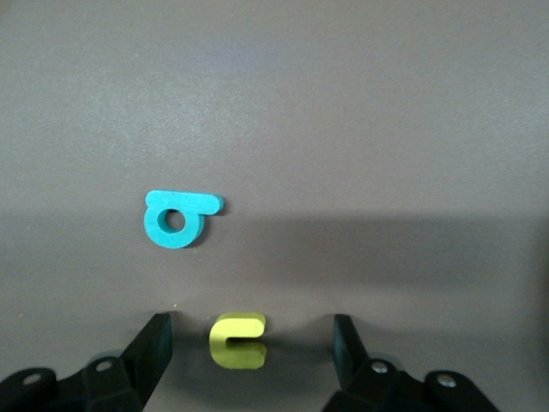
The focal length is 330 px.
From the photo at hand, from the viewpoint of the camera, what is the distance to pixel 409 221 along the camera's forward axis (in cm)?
14.5

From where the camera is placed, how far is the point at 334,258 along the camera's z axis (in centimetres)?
14.7

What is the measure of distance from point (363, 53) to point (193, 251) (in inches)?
4.48

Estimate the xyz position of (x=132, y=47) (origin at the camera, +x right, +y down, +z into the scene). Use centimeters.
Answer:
(-6.3, -7.0, 14.4)

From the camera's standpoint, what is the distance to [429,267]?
146 mm

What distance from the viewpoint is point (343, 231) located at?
0.15 m

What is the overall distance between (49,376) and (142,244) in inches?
2.39

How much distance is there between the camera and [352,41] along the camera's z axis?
0.460ft

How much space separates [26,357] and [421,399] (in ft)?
0.57

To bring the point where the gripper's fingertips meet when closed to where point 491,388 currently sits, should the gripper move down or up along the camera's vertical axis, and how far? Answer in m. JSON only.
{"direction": "down", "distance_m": 0.022}

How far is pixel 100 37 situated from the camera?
14.5cm

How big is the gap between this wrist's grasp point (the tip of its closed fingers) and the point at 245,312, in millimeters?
18

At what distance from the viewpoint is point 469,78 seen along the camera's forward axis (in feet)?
0.46

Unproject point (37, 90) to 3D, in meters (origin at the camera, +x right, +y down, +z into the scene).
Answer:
(-0.108, -0.053, 0.148)

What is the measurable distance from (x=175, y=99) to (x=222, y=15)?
0.04 meters

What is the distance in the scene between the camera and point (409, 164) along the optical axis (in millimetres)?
143

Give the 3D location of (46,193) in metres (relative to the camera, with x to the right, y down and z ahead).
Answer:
(-0.106, -0.006, 0.151)

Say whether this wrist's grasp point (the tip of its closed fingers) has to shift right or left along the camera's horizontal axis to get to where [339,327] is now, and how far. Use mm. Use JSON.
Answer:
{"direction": "right", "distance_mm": 37}

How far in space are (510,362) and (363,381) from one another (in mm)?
91

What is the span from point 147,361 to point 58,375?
68 millimetres

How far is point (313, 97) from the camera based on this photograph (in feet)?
0.47

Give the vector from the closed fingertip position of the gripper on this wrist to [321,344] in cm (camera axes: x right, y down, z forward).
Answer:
(3.1, 0.3, -1.3)
